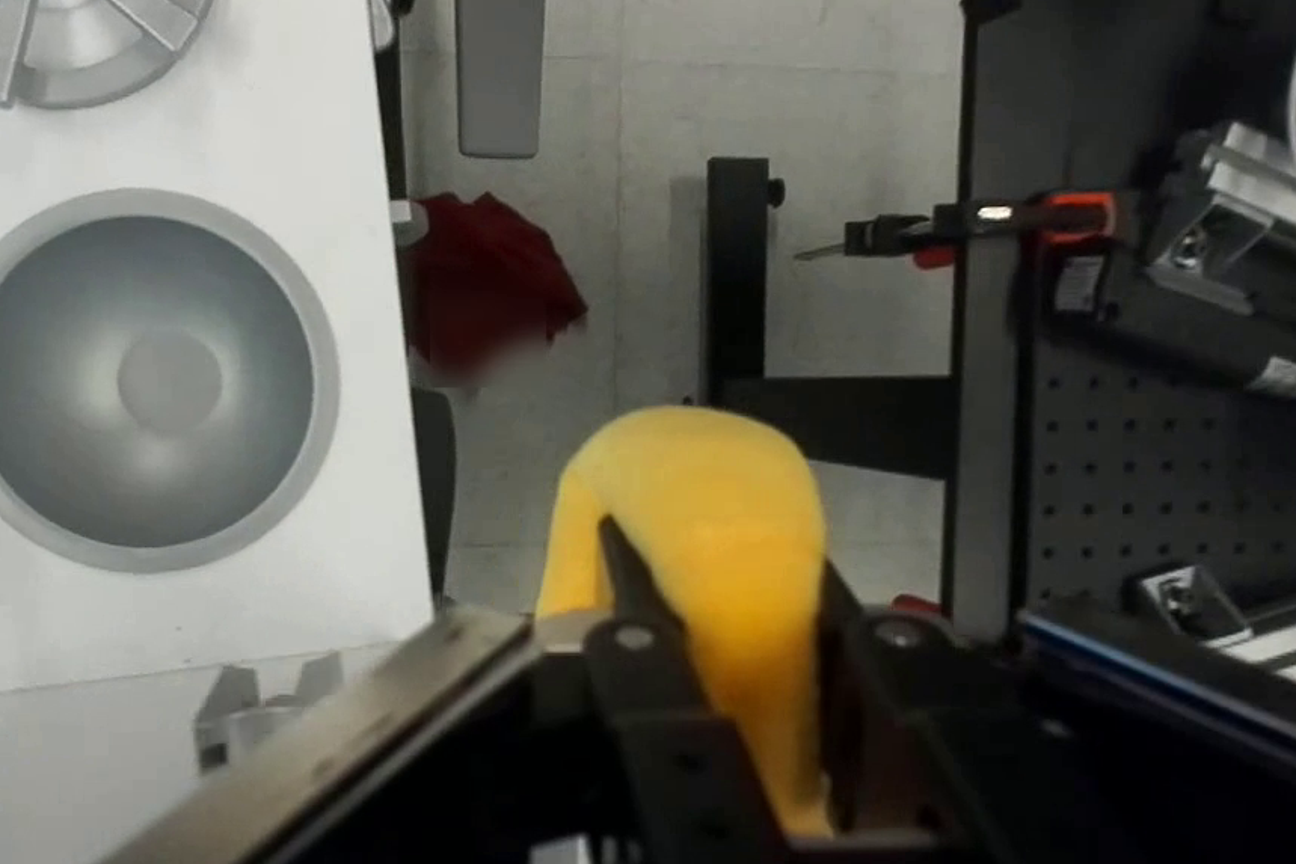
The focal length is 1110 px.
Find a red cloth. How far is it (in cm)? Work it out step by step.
Pixel: (495, 291)
Edges: (440, 196), (509, 345)
Span in pixels = sqrt((509 - 440)^2 + (345 - 196)^2) = 164 px
Actual span ≈ 20.0 cm
Distance = focal length * actual span / span in pixels = 1110 * 20.0 / 164 = 135.4 cm
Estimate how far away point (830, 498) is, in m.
1.500
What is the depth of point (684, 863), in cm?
8.4
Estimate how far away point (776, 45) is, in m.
1.414
